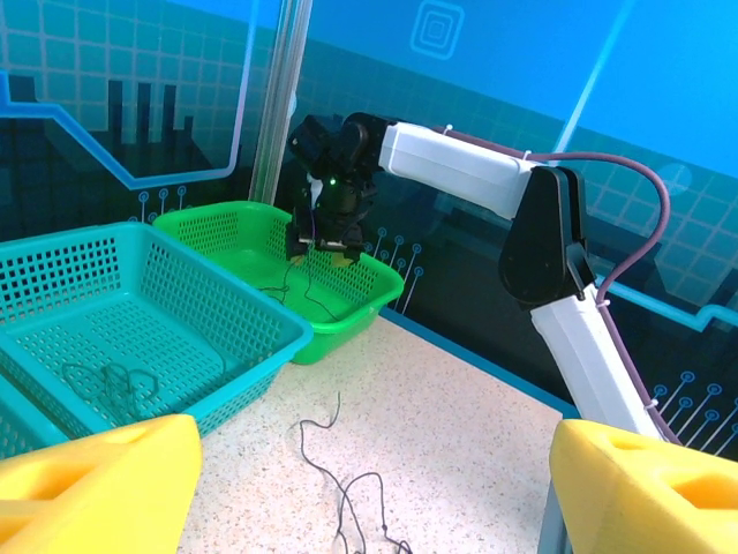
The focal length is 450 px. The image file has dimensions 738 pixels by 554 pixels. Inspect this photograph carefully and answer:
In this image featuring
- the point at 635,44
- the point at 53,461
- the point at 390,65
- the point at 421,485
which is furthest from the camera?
the point at 390,65

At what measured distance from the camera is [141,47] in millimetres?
595

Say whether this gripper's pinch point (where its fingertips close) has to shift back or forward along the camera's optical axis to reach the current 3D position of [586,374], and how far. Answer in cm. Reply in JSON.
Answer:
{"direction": "forward", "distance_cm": 32.4}

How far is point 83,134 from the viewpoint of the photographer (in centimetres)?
57.9

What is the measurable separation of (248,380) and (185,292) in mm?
245

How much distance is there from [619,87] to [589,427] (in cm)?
66.3

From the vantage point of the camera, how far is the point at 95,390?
1.649 ft

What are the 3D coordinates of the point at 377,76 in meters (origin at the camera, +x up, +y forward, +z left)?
(0.337, 0.756, -0.015)

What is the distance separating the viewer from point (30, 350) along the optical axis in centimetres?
52.6

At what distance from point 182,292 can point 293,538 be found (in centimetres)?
36.2

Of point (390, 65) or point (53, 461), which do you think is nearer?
point (53, 461)

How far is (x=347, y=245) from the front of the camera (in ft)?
2.125

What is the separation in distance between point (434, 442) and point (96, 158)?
0.593m

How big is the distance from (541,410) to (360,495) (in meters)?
0.359

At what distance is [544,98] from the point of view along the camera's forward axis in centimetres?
64.8

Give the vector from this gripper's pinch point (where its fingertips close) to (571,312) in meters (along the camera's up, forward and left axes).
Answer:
(0.001, 0.316, -0.184)

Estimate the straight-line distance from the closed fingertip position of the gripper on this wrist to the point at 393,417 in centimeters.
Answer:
53.5

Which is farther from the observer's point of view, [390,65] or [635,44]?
[390,65]

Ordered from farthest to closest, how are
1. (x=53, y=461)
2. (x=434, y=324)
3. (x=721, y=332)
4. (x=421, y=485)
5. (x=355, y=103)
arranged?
1. (x=434, y=324)
2. (x=355, y=103)
3. (x=721, y=332)
4. (x=421, y=485)
5. (x=53, y=461)

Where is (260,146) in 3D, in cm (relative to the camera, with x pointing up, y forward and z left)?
(25.3, 87.2, 21.2)

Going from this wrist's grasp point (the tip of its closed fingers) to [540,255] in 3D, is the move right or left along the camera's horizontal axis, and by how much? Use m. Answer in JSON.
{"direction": "right", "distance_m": 0.154}

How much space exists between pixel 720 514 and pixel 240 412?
537 mm

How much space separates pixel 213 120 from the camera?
2.471ft

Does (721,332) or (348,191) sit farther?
(721,332)

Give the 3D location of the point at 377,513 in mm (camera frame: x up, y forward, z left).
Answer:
(-250, 472, -9)

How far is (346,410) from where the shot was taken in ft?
1.941

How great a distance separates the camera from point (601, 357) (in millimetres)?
404
